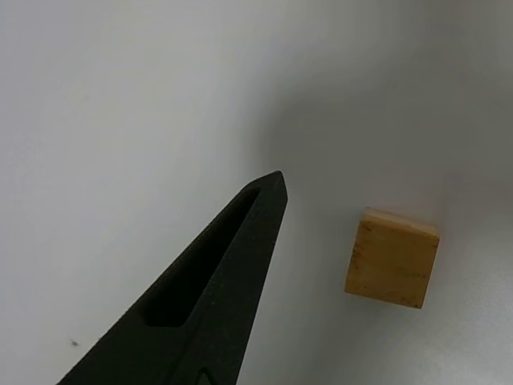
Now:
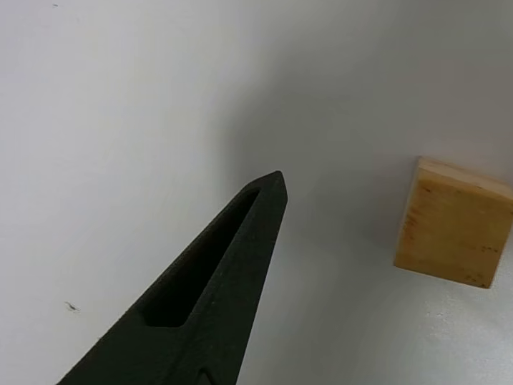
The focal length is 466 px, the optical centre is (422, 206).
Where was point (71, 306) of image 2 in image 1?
[73, 342]
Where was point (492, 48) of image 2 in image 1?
[422, 121]
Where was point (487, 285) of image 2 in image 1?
[419, 305]
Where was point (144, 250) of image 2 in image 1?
[138, 290]
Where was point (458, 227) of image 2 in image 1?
[393, 258]
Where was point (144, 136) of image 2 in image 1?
[144, 194]
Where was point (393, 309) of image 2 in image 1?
[349, 337]
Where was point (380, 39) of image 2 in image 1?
[335, 116]
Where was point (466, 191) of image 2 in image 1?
[398, 229]
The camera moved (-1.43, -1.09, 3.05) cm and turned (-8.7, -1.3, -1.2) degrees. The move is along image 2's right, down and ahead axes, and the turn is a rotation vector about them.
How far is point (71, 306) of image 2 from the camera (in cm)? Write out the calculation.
In image 1: (73, 342)
Lens distortion: small
With the camera's turn undone = (73, 342) rotated by (8.7, 1.3, 1.2) degrees = (97, 260)
Disparity in y = 260 − 306 = -46 px
Pixels from centre = 260 − 206 = 54 px
Depth = (focal length × move down − pixels from centre × move ahead) / disparity = (466 × (-1.09) − 54 × 3.05) / (-46) = (-507.94 − 164.7) / (-46) = -672.64 / (-46) = 14.6 cm
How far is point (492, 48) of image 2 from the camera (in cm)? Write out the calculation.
In image 1: (422, 121)
Lens distortion: small
With the camera's turn undone = (422, 121) rotated by (8.7, 1.3, 1.2) degrees = (435, 45)
Disparity in x = 435 − 492 = -57 px
Pixels from centre = 435 − 422 = 13 px
Depth = (focal length × move right − pixels from centre × move ahead) / disparity = (466 × (-1.43) − 13 × 3.05) / (-57) = (-666.38 − 39.65) / (-57) = -706.03 / (-57) = 12.4 cm
